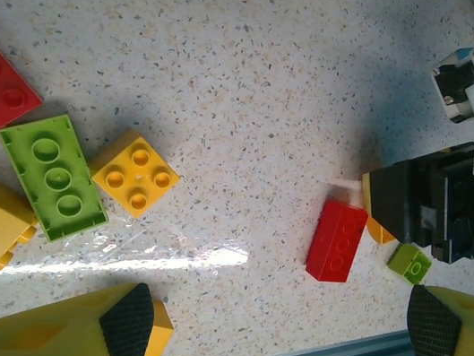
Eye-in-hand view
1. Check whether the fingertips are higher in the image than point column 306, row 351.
yes
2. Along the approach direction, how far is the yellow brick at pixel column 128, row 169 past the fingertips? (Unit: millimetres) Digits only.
87
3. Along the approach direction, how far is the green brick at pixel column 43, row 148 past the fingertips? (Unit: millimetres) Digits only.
96
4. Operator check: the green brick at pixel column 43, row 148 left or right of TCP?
left
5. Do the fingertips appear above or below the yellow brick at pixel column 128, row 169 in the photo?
below
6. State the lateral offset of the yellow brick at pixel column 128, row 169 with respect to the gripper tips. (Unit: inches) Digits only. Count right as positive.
-3.0
